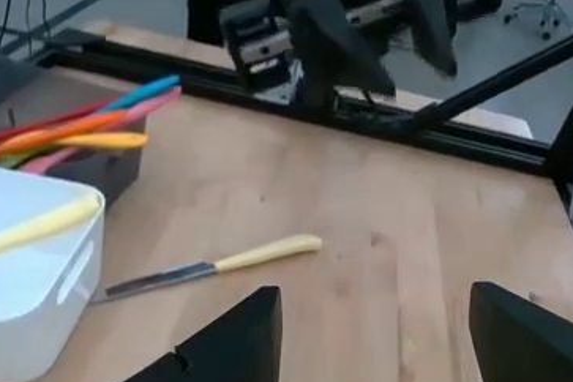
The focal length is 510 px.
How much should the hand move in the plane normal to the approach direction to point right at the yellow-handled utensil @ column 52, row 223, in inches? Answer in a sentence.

The sideways and vertical offset from the gripper's axis to the yellow-handled utensil @ column 52, row 223 is 8.4in left and 3.2in down.

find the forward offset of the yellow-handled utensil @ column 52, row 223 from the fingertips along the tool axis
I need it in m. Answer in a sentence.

The remaining forward travel before the fingers are even with the yellow-handled utensil @ column 52, row 223 is 0.254m.

